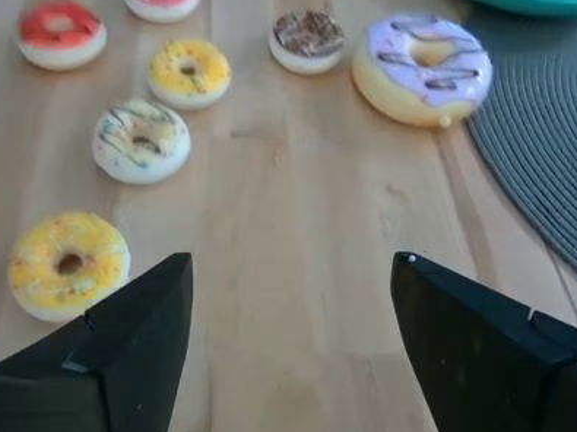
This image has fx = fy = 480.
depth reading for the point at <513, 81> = 326 millimeters
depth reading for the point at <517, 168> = 285 millimeters
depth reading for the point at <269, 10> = 329 millimeters
